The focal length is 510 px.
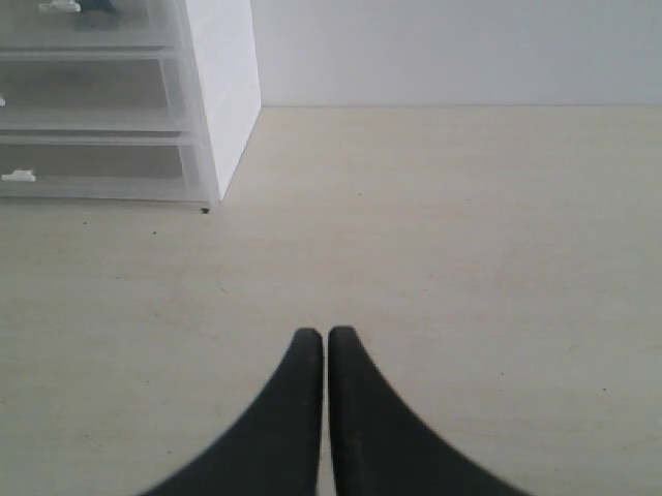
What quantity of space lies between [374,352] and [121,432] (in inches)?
6.34

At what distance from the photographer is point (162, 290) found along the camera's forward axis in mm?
398

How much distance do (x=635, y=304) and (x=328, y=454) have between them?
34.9cm

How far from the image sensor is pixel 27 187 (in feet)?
1.606

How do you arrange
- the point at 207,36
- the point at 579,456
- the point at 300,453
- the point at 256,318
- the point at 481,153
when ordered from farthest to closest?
the point at 481,153 → the point at 207,36 → the point at 256,318 → the point at 579,456 → the point at 300,453

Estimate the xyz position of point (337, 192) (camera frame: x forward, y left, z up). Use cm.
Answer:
(50.8, -0.8, 3.3)

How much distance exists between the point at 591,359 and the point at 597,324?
0.034 metres

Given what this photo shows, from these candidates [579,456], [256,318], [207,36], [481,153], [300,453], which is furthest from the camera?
[481,153]

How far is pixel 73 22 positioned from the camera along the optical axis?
406 millimetres

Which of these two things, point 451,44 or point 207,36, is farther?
point 451,44

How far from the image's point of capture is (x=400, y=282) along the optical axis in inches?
15.66

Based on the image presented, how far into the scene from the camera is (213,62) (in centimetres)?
45.8

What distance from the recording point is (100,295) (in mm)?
396

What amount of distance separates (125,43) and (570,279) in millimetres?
391

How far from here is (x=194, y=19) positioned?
16.08 inches

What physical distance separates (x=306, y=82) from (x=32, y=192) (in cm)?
34.1

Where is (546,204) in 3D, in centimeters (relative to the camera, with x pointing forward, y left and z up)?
(48.1, -20.4, 2.1)

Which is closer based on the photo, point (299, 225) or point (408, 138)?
point (299, 225)

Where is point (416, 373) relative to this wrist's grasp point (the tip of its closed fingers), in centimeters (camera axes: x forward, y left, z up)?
(20.7, -5.6, -6.3)

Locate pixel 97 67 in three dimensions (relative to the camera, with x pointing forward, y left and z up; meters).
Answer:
(0.419, 0.189, 0.129)

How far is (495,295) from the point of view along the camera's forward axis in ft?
1.260

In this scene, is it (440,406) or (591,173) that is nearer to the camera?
(440,406)

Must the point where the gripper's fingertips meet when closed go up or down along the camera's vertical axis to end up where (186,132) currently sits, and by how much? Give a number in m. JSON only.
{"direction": "up", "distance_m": 0.114}

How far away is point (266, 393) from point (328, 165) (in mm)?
477

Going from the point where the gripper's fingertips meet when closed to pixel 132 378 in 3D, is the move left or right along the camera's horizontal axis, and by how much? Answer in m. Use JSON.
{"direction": "left", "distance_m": 0.126}

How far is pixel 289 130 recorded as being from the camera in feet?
2.060

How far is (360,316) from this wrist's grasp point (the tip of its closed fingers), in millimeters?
252
